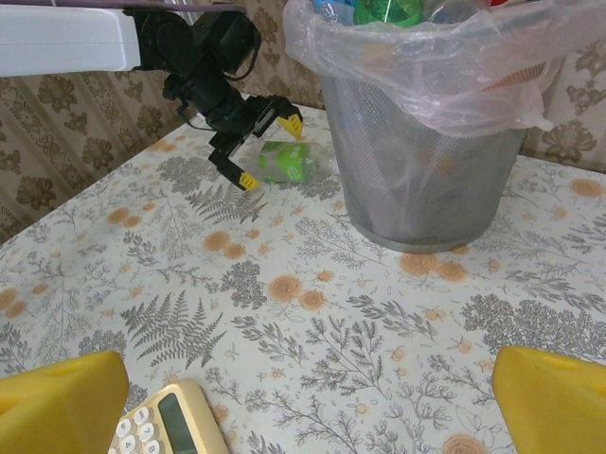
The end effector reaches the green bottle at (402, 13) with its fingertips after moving 87 mm to the right, 106 mm up and 304 mm forward.
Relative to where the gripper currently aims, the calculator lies 128 mm to the left and 253 mm down.
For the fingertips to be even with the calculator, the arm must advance 174 mm.
